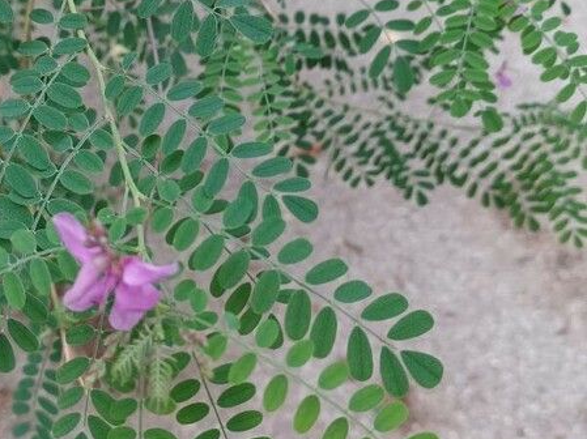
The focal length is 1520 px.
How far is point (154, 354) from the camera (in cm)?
41.0
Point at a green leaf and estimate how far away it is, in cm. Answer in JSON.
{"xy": [360, 354], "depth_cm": 42.4}
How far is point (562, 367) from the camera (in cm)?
83.0
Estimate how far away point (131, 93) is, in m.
0.46
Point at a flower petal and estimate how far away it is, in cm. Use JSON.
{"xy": [145, 272], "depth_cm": 39.2}
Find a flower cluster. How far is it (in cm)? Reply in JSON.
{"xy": [109, 275], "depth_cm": 39.5}
